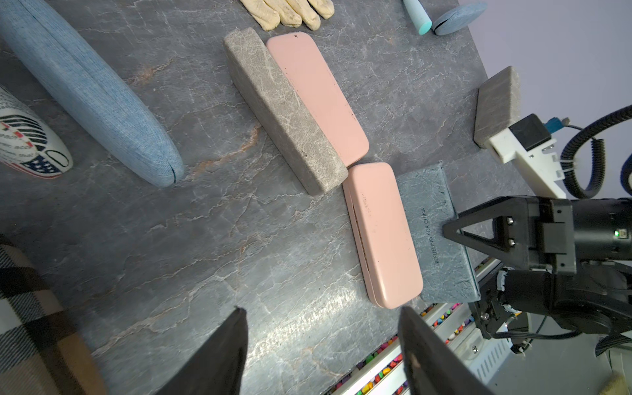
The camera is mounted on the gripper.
Less than 0.4 m from the camera: is that where point [284, 365] is?

Yep

Which of point [186, 99] and point [511, 42] is at the front, depth-wise?

Point [186, 99], it seems.

What distance separates point [344, 342] from the camera?

0.249 m or so.

Of point [384, 39] and point [517, 63], which one is farther from the camera?

Farther: point [517, 63]

At what distance from the camera does point [281, 359] appear?

Roughly 0.219 m.

Point [284, 365] and point [384, 39]: distance?

Best guess: 0.471 m.

Distance, point [281, 359] to point [344, 342]?

They're about 0.073 m apart.

